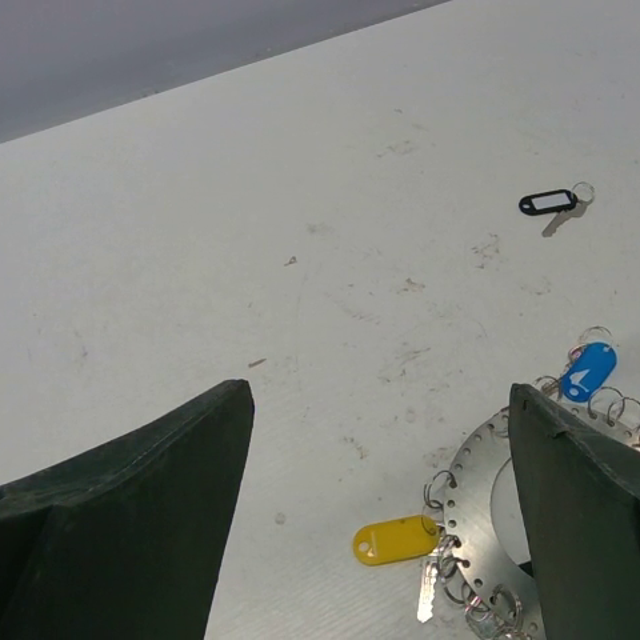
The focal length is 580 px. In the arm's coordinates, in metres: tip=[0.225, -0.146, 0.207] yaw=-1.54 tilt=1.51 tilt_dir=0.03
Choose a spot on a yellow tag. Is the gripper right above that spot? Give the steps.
Yellow tag: at (403, 539)
Where the gripper would land: (396, 574)
Offset right in the picture ≈ 0.004 m
Offset up in the picture ≈ 0.019 m
Picture right, in the arm's axes = (cos(yaw), sin(yaw)) = (cos(-1.54), sin(-1.54)) = (0.031, -1.000)
Picture up, in the arm's axes = (-sin(yaw), cos(yaw)) = (1.000, 0.031)
Move = offset right × picture right + offset up × picture up = 0.004 × (0.031, -1.000) + 0.019 × (1.000, 0.031) = (0.019, -0.003) m
New position = tip + move = (0.225, -0.146) + (0.019, -0.003) = (0.244, -0.149) m
Distance to move = √(0.019² + (-0.003)²) = 0.019 m
Lined up (within 0.02 m)? 0.019 < 0.02, so yes
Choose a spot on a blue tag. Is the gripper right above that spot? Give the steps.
Blue tag: at (587, 374)
Where the gripper would land: (396, 574)
Offset right in the picture ≈ 0.124 m
Offset up in the picture ≈ 0.124 m
Picture right, in the arm's axes = (cos(yaw), sin(yaw)) = (cos(-1.54), sin(-1.54)) = (0.031, -1.000)
Picture up, in the arm's axes = (-sin(yaw), cos(yaw)) = (1.000, 0.031)
Move = offset right × picture right + offset up × picture up = 0.124 × (0.031, -1.000) + 0.124 × (1.000, 0.031) = (0.128, -0.120) m
New position = tip + move = (0.225, -0.146) + (0.128, -0.120) = (0.353, -0.266) m
Distance to move = √(0.128² + (-0.120)²) = 0.175 m
Lined up (within 0.02 m)? 0.175 ≥ 0.02, so no
